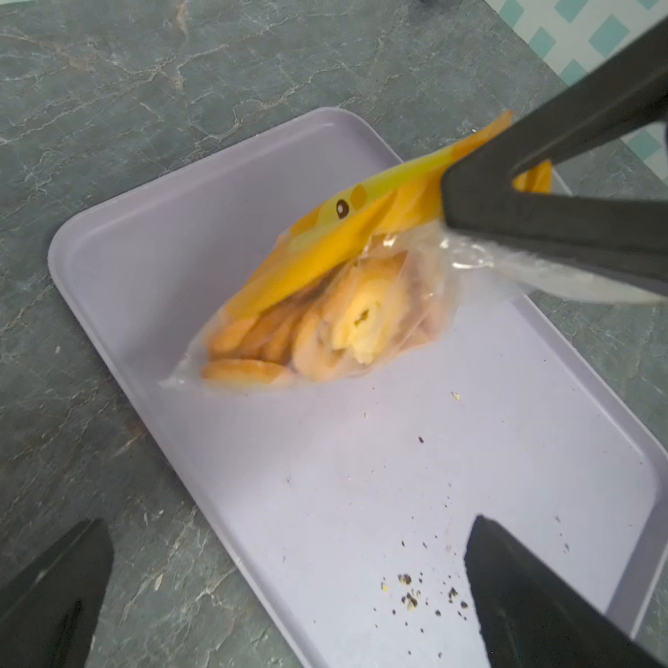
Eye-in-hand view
**How far is the tray at (324, 471) displaced sideways from the gripper fingers in inches?**
Something like 0.9 inches right.

**How far in the gripper's pointing direction does the tray at (324, 471) lie beyond the fingertips in inches?**
Something like 3.9 inches.

